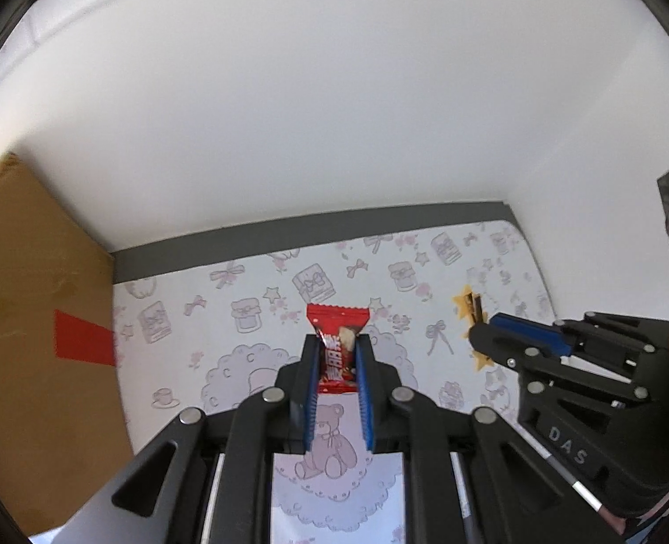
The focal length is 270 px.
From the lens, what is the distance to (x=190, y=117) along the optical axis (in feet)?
0.503

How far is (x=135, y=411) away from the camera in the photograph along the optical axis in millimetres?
208

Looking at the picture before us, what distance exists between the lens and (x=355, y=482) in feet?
0.744

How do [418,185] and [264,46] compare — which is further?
[418,185]

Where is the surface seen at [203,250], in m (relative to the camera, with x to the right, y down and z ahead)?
(-0.156, -0.025, 0.298)

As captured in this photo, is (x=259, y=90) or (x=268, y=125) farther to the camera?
(x=268, y=125)

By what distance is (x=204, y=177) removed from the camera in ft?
0.730

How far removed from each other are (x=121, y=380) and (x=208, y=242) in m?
0.198

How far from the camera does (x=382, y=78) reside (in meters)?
0.175

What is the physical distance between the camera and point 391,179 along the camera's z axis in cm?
31.5

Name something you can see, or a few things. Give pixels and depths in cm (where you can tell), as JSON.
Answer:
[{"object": "red snack packet", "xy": [338, 333], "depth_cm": 12.1}, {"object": "patterned mat", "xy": [251, 316], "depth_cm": 28.1}, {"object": "clip", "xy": [468, 307]}, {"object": "dark grey strip", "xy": [309, 232], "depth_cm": 33.3}]

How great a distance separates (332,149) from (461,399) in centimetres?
32.2

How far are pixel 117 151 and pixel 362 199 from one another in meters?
0.285

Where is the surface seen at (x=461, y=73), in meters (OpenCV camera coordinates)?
(0.113, -0.178, 0.175)

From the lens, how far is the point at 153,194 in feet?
0.689

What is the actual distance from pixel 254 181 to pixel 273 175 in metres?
0.020

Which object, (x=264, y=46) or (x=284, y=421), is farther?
(x=264, y=46)

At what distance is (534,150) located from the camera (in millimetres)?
300
